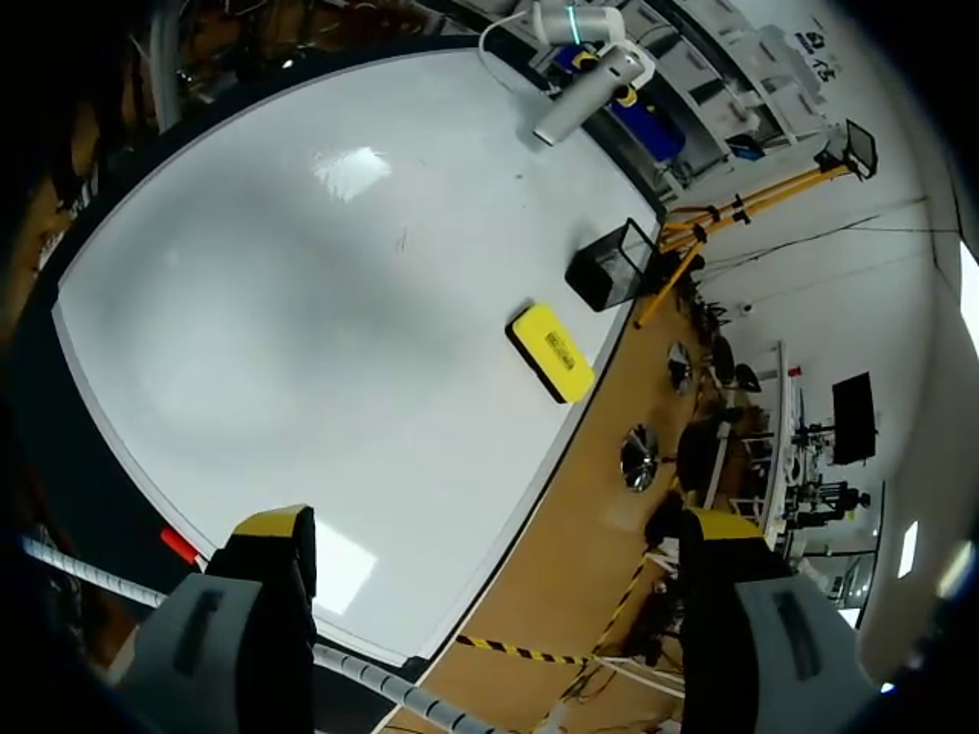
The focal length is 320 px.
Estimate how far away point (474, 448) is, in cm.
29.9
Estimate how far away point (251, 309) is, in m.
0.21
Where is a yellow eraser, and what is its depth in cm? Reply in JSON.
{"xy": [542, 340], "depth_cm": 32.8}
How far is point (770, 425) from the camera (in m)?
2.83
